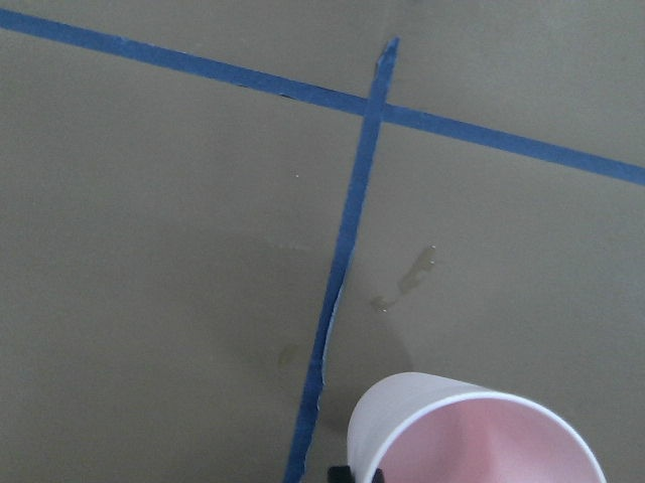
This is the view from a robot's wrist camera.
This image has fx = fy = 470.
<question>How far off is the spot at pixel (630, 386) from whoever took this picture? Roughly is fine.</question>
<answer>~0.26m.</answer>
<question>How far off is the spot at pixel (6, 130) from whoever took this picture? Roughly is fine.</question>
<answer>~0.23m.</answer>
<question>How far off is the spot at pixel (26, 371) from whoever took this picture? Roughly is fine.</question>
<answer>~0.22m.</answer>
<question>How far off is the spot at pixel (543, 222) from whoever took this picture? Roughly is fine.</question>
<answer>~0.26m.</answer>
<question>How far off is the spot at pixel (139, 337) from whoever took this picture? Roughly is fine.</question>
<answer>~0.23m.</answer>
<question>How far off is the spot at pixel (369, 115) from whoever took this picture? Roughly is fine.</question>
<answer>~0.25m.</answer>
